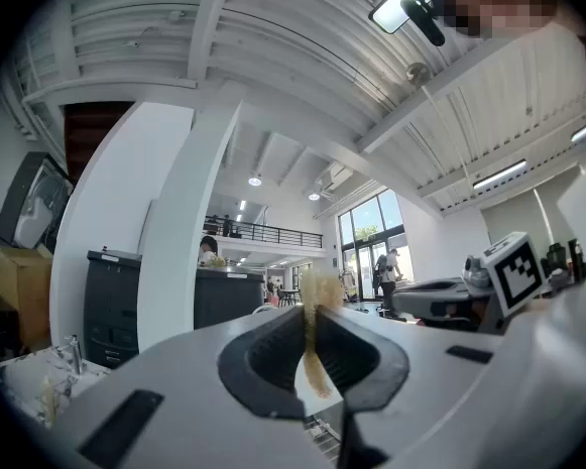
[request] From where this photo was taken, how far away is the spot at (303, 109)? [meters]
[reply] Depth: 1.33 meters.
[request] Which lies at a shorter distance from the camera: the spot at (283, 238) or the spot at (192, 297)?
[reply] I'd say the spot at (192, 297).
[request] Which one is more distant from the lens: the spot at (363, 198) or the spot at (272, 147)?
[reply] The spot at (363, 198) is the more distant one.
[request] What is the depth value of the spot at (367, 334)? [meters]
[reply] Its depth is about 0.06 meters.
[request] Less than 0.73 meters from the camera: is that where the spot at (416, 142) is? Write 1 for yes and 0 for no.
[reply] 0
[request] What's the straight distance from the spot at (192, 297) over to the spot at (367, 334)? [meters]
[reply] Roughly 0.91 meters in a straight line.
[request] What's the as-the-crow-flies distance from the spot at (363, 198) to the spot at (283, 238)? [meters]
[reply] Looks like 4.23 meters.
